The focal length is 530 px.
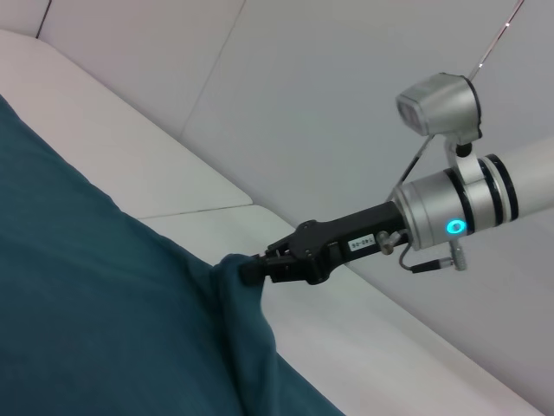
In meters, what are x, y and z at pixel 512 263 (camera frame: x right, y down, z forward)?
(0.334, 0.073, 0.737)

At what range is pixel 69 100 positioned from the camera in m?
0.865

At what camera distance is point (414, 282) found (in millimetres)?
801

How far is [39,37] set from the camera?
1.087m

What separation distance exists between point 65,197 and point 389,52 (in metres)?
0.497

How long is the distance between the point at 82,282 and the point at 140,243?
0.373 feet

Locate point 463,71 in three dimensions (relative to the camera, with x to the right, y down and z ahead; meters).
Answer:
(0.266, -0.193, 0.736)

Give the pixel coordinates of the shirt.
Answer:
[105,313]

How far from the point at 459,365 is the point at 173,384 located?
1.533 ft

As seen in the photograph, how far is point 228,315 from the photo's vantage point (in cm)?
50.1

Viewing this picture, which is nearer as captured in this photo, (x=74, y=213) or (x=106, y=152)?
(x=74, y=213)

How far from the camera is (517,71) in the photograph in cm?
70.4

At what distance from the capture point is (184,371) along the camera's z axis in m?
0.423

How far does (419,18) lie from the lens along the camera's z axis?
0.756 meters

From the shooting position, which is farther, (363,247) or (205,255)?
(205,255)

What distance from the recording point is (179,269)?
1.820ft

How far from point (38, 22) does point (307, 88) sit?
59.4 centimetres

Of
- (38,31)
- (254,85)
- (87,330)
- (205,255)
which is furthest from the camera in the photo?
(38,31)
